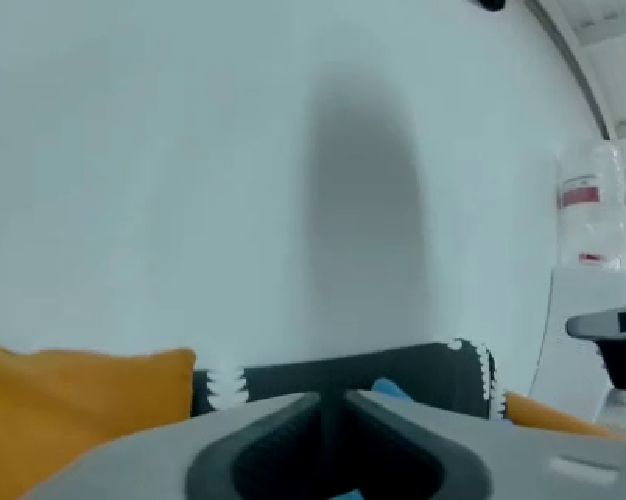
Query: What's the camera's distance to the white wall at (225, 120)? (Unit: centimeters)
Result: 27.9
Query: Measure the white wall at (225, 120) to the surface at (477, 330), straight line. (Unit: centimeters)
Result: 61.4
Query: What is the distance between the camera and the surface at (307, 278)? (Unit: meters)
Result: 0.312
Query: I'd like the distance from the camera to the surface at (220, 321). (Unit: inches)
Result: 10.8
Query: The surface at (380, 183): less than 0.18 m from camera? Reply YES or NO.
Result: NO
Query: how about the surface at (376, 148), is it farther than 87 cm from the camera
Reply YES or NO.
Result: NO
